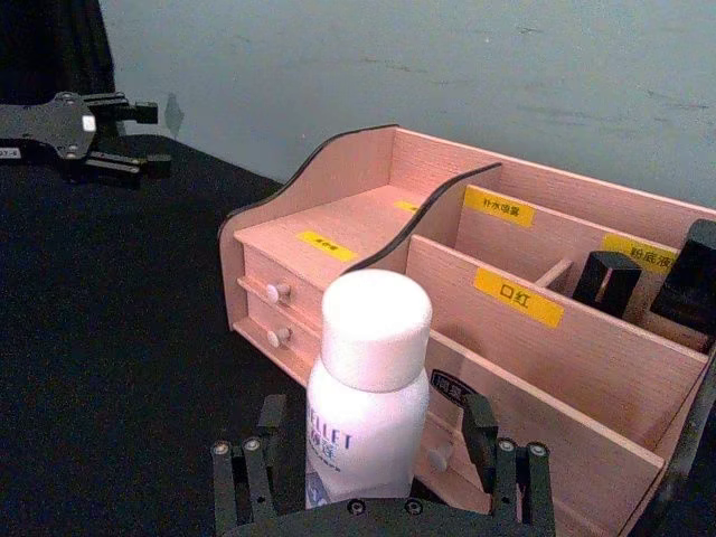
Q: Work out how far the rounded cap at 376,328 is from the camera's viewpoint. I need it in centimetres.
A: Roughly 13.0 cm.
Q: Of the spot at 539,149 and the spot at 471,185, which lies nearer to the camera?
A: The spot at 471,185.
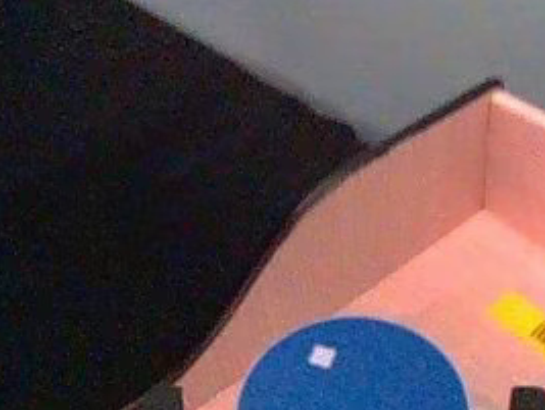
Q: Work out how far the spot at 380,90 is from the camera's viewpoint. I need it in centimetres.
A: Roughly 45.4 cm.
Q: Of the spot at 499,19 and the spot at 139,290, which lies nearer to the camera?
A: The spot at 499,19.
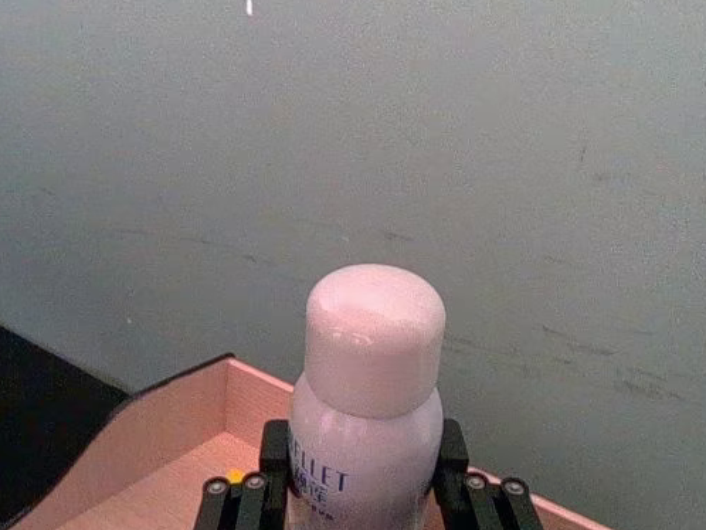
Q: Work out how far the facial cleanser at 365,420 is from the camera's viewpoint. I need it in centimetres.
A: Roughly 13.0 cm.
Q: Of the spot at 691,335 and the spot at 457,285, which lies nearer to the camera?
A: The spot at 691,335.
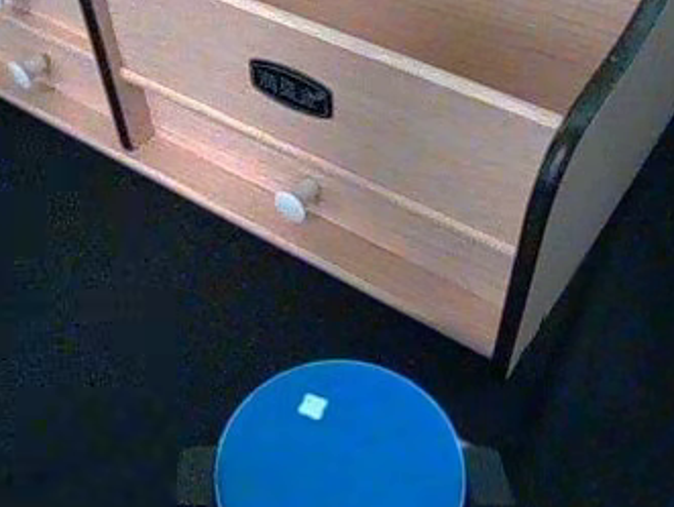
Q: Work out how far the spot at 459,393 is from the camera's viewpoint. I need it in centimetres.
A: Roughly 24.6 cm.
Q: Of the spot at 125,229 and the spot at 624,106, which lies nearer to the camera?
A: The spot at 624,106.
